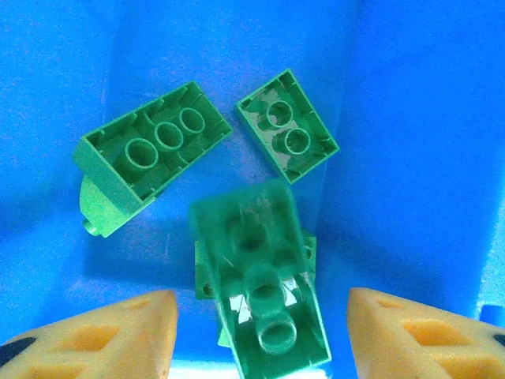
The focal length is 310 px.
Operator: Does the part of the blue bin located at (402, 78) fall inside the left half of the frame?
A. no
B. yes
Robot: A
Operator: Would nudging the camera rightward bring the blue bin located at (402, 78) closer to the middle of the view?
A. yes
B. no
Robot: A
